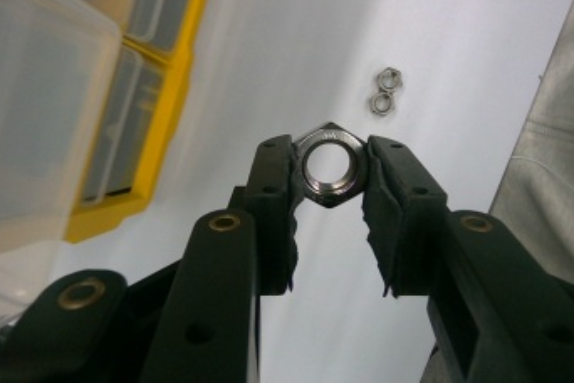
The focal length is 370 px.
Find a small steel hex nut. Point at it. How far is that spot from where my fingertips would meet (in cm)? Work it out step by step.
Where the fingertips would meet: at (338, 188), depth: about 11.2 cm
Small steel hex nut: at (333, 194), depth: about 11.0 cm
Ahead = object depth - fingertip depth = 11.0 - 11.2 = -0.2 cm
Right of the fingertips: about -0.2 cm
Down from the fingertips: about 0.2 cm
Distance = sqrt(ahead^2 + right^2 + down^2) = sqrt((-0.2)^2 + (-0.2)^2 + 0.2^2) = 0.3 cm
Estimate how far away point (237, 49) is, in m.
0.343
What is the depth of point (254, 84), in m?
0.346
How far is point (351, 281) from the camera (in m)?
0.357
